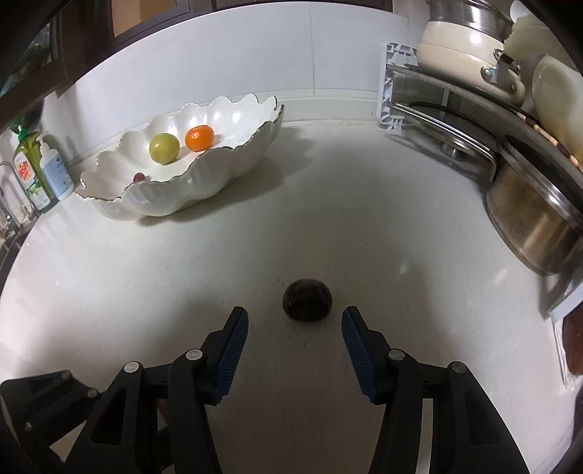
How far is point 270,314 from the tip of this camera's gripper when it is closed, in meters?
0.02

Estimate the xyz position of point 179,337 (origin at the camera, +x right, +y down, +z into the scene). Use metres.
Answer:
(-0.079, 0.060, 0.131)

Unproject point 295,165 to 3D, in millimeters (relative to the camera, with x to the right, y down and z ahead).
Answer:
(1, -104, 260)

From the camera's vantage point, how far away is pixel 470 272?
0.15m

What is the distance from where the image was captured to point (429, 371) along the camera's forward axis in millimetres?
66

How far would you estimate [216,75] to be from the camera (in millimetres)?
294

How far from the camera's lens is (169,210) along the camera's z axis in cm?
18.1

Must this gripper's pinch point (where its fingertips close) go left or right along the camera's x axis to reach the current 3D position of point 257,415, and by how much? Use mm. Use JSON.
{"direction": "left", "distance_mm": 23}

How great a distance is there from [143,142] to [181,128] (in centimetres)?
7.1

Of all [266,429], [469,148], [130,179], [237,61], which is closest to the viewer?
[266,429]

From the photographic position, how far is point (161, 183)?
0.14 m

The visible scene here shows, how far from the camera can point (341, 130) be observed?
13.31 inches

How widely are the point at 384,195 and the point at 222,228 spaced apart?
16.5 cm

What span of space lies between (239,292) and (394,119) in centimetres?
38.4

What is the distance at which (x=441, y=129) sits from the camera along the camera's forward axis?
0.673 ft

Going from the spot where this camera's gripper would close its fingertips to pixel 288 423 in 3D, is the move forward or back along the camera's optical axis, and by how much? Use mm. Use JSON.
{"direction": "back", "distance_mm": 32}

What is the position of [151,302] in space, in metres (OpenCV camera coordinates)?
(-0.114, 0.041, 0.149)

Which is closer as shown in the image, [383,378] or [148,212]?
[383,378]

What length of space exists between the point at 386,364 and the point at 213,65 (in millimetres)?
460

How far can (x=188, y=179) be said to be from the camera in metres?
0.16

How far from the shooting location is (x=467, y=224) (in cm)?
18.6

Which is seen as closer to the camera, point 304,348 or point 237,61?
point 304,348

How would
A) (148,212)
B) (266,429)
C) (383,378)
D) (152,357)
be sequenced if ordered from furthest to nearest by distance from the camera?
1. (148,212)
2. (152,357)
3. (266,429)
4. (383,378)

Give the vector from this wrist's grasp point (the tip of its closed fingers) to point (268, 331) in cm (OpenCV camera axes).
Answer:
(-1.8, 1.5, 0.5)

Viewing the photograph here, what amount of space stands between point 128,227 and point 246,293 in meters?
0.18

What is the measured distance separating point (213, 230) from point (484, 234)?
27.8 cm
